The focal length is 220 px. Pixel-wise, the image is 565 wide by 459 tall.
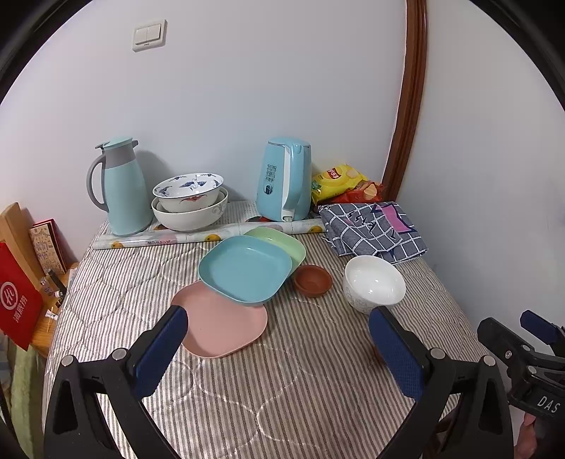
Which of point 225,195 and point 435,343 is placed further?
point 225,195

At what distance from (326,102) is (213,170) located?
1.292 ft

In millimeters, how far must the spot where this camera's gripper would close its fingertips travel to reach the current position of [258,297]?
207

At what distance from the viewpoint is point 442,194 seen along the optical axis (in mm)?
527

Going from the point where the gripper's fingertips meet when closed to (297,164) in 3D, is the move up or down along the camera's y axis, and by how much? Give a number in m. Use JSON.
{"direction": "up", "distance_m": 0.205}

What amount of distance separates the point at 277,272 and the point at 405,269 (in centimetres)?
33.6

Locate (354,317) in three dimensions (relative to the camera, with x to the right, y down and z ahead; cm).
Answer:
(13.7, 13.2, 36.2)

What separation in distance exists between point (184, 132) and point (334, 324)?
586mm

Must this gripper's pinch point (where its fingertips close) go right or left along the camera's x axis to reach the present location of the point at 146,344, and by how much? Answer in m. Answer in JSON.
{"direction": "left", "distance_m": 0.054}

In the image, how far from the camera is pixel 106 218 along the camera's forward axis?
53.6cm

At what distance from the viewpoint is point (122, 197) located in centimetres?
41.4

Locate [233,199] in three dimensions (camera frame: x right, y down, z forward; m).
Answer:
(-0.141, -0.143, 0.658)

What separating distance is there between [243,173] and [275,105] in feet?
0.744

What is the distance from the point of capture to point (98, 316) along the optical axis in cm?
28.7

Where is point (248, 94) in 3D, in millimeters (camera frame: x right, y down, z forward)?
(-82, -406, 478)

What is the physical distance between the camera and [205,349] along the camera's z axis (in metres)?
0.288

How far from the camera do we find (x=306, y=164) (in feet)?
1.654

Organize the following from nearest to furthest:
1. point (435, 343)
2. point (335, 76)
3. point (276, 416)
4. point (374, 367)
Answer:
point (276, 416) < point (374, 367) < point (435, 343) < point (335, 76)

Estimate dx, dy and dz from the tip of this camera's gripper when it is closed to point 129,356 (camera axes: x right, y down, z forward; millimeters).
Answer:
(-58, 8, -70)

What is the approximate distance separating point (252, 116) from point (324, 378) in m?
0.621

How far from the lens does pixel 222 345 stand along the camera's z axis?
29.7 cm

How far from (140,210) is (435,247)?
34.86 inches

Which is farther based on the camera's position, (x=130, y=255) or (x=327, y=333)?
(x=130, y=255)

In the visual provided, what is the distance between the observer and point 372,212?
53.2cm

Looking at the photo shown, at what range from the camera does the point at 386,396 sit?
9.59 inches

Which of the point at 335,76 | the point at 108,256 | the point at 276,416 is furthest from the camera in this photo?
the point at 335,76
